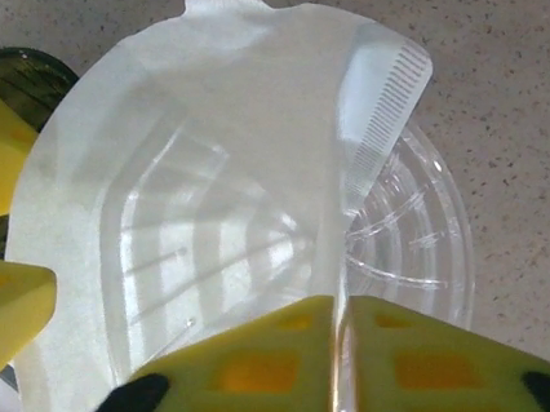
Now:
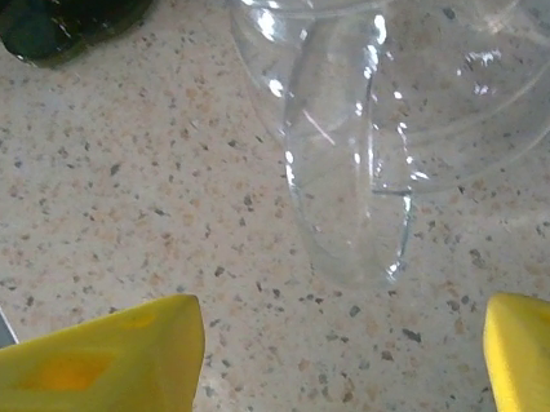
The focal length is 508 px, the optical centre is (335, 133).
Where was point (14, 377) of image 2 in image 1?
on the gripper
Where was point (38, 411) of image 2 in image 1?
on the gripper
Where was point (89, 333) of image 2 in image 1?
on the gripper
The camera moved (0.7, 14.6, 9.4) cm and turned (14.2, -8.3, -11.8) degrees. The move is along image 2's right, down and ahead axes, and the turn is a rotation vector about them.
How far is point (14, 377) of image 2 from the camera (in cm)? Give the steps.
In image 1: it moves with the camera, so can't triangulate
Depth: about 6.4 cm
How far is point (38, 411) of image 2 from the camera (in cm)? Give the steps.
In image 1: it moves with the camera, so can't triangulate
Depth: about 5.8 cm
